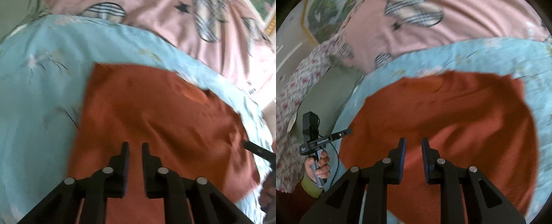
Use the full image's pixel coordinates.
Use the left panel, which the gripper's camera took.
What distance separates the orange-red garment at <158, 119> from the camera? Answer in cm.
~20.5 centimetres
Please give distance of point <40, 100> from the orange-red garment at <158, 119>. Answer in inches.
~7.2 inches
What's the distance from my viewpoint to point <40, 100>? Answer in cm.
~14.0 centimetres
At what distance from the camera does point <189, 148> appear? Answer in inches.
~8.1 inches
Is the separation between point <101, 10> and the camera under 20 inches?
yes
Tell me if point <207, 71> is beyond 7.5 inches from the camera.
yes
